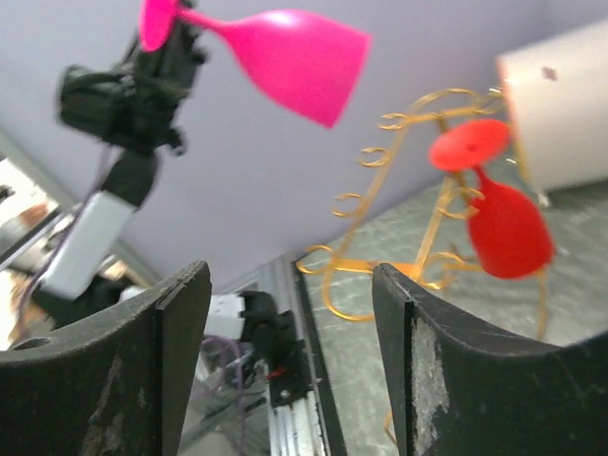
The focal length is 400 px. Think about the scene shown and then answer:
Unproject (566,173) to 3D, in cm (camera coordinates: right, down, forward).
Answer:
(41.5, -8.6, 61.9)

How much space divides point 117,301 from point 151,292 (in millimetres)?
560

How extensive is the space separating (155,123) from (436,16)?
1.909ft

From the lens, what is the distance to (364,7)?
2.370ft

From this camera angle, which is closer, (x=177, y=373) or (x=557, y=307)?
(x=177, y=373)

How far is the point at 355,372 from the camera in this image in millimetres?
663

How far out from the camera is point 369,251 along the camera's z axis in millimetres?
857

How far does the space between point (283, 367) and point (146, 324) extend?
0.68 meters

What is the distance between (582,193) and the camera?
2.259 ft

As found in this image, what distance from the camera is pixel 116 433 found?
7.7 cm

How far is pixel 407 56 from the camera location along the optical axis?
0.78m

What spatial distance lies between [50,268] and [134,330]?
22.16 inches

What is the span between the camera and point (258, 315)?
66.7 centimetres

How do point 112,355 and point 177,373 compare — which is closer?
point 112,355

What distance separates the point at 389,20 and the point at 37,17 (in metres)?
0.62

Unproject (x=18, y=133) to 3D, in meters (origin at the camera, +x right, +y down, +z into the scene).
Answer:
(-0.549, -0.182, 0.760)

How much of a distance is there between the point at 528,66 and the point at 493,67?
24.6 cm

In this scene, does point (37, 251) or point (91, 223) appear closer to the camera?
point (91, 223)

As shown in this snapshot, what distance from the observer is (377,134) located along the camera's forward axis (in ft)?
2.83

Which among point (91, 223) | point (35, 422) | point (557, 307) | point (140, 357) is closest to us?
point (35, 422)

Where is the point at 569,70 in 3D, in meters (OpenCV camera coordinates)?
(0.379, -0.224, 0.555)

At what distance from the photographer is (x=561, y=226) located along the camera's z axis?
66.0 centimetres

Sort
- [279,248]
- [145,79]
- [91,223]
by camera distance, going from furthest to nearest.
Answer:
[279,248]
[91,223]
[145,79]
